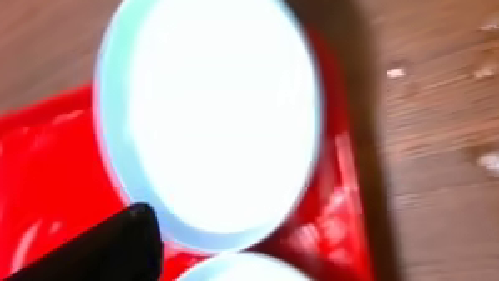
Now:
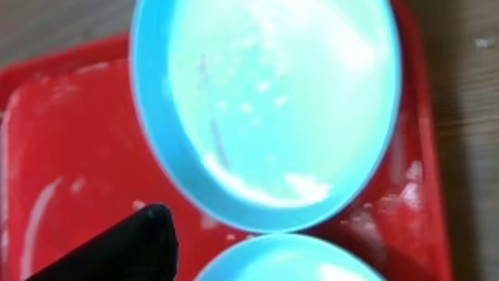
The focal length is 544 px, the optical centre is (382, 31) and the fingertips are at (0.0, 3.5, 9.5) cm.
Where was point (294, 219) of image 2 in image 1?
[241, 239]
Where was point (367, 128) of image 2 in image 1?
[297, 154]
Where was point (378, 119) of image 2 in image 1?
[305, 146]
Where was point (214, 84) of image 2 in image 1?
[168, 126]
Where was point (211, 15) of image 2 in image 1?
[162, 66]
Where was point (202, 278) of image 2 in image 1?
out of view
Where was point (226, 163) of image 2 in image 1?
[181, 196]
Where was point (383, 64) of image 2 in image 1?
[306, 99]
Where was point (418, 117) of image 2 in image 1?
[341, 142]
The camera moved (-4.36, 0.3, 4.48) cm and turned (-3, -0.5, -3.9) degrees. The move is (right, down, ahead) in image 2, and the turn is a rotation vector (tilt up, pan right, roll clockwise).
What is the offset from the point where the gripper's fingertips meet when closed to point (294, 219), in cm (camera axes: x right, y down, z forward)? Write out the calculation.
Same point in image 1: (241, 239)
Lens distortion: small
Without the rotation = (241, 239) rotated by (3, 0.5, 3.9) degrees = (236, 197)
Shift in x = 236 - 294 = -58 px
Pixels from centre = 236 - 382 = -146 px
Depth = (focal length * move right - pixels from centre * move ahead) / shift = (544 * (-4.36) - (-146) * 4.48) / (-58) = (-2371.84 - (-654.08)) / (-58) = -1717.76 / (-58) = 29.6 cm
Right of the camera = (x - centre x) * depth / focal length = (294 - 382) * 29.6 / 544 = -4.8 cm
Down from the camera = (y - centre y) * depth / focal length = (219 - 31) * 29.6 / 544 = 10.2 cm
Offset = (right, down, depth) - fingertips = (-4.8, 10.2, 29.6) - (0.0, 3.5, 9.5) = (-4.8, 6.7, 20.1) cm
Between the fingers? no
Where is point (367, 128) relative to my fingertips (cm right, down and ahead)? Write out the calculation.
Same point in image 1: (297, 154)
Lens distortion: small
Without the rotation = (297, 154) rotated by (3, 0.5, 3.9) degrees = (296, 118)
Shift in x = 296 - 367 = -71 px
Pixels from centre = 296 - 382 = -86 px
Depth = (focal length * move right - pixels from centre * move ahead) / shift = (544 * (-4.36) - (-86) * 4.48) / (-71) = (-2371.84 - (-385.28)) / (-71) = -1986.56 / (-71) = 28.0 cm
Right of the camera = (x - centre x) * depth / focal length = (367 - 382) * 28.0 / 544 = -0.8 cm
Down from the camera = (y - centre y) * depth / focal length = (128 - 31) * 28.0 / 544 = 5.0 cm
Offset = (right, down, depth) - fingertips = (-0.8, 5.0, 28.0) - (0.0, 3.5, 9.5) = (-0.8, 1.5, 18.5) cm
Between the fingers? no
